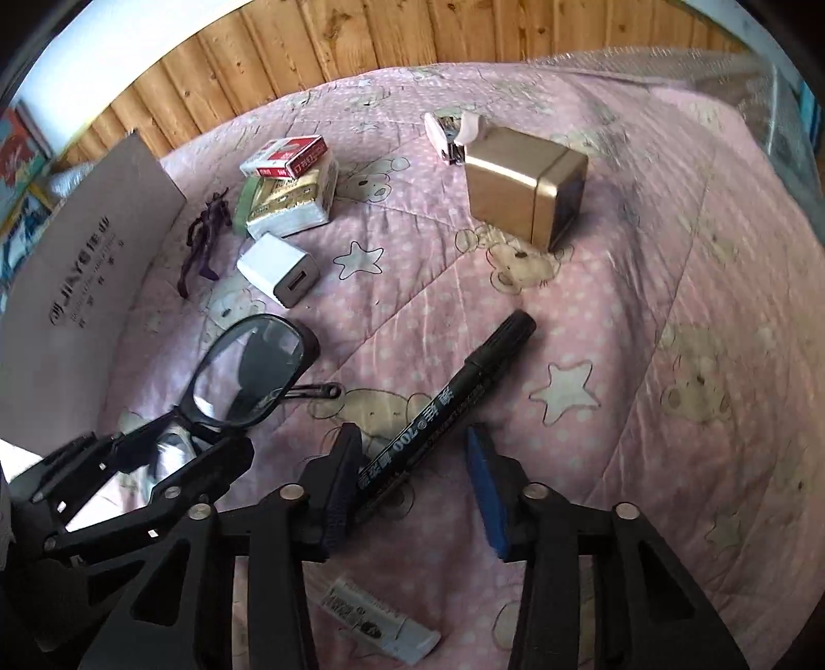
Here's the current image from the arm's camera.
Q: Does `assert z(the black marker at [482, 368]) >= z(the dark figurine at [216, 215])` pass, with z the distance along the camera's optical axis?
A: No
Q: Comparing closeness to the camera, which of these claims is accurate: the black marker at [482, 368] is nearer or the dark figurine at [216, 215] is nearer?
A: The black marker is nearer
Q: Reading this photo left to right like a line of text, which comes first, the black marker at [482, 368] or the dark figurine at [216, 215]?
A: The dark figurine
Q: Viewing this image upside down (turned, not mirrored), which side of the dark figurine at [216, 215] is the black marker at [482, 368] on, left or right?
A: Left
